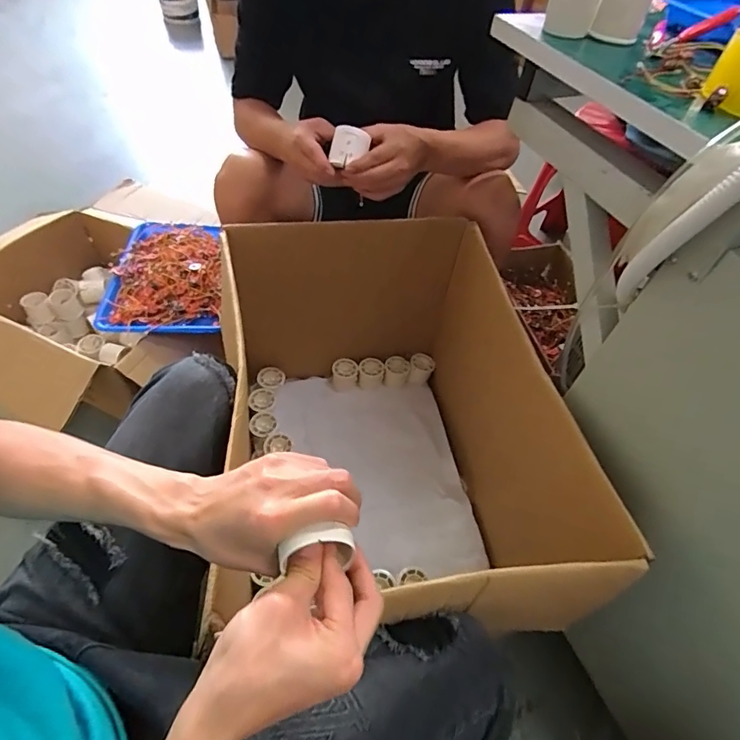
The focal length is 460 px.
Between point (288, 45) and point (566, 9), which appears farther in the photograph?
point (288, 45)

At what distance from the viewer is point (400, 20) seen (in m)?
0.730

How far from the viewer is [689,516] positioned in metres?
0.567

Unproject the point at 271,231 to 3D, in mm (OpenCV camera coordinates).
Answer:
(-157, -221, 732)

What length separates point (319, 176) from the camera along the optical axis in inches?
26.47

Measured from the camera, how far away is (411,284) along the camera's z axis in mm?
754

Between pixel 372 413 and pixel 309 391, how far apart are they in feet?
0.485

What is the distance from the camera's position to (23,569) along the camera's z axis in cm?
48.6

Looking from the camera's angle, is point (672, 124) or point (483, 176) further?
point (483, 176)

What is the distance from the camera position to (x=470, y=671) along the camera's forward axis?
422mm

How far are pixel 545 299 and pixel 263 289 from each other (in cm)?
63.2

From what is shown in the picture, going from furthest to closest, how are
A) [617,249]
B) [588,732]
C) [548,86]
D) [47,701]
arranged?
1. [588,732]
2. [548,86]
3. [617,249]
4. [47,701]

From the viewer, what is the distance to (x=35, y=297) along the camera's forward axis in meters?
1.036

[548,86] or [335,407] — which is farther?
[335,407]

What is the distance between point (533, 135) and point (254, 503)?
52.3 cm

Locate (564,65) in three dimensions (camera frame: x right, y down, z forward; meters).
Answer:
(0.201, -0.314, 0.474)

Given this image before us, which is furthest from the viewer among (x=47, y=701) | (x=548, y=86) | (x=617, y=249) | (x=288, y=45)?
(x=288, y=45)

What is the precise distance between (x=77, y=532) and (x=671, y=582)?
0.693 metres

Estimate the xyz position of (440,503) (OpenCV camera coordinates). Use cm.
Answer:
(13.2, 25.2, 86.4)

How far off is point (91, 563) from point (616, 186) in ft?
2.153

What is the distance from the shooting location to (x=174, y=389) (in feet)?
1.714

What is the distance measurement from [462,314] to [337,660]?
576 mm

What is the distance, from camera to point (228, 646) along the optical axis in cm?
25.7
